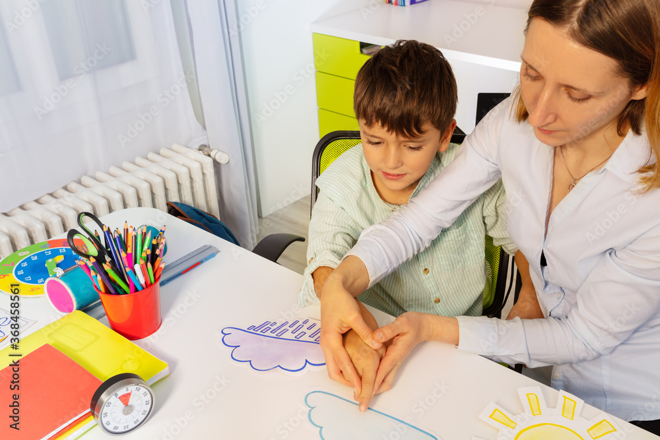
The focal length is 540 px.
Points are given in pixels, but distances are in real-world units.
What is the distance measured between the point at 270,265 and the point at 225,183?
4.16 ft

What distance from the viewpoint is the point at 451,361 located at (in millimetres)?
874

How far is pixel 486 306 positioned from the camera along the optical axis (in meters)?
1.35

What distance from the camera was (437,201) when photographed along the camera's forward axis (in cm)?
109

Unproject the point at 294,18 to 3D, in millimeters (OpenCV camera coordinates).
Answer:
(-165, -922, 2492)

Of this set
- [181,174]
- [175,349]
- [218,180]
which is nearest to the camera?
[175,349]

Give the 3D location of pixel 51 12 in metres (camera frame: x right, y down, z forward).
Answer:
(-0.84, -0.63, 1.65)

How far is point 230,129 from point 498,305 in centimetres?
131

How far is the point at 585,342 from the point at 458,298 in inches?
13.4

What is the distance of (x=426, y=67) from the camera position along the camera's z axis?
1103 mm

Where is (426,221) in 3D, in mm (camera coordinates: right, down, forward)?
(196, 4, 1101)

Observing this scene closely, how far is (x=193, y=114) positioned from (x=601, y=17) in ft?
5.49

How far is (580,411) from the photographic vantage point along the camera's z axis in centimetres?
76

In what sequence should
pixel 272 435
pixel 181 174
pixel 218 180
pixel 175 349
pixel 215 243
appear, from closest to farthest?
pixel 272 435
pixel 175 349
pixel 215 243
pixel 181 174
pixel 218 180

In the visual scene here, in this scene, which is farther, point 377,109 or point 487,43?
point 487,43

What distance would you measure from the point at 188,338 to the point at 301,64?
6.32 ft

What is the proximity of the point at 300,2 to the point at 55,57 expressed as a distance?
1177 millimetres

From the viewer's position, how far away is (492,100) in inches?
71.1

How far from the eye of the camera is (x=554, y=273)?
101 centimetres

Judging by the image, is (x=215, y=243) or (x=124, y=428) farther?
(x=215, y=243)

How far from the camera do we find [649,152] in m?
0.83

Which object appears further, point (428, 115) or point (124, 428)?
point (428, 115)

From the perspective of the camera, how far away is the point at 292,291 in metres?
1.05
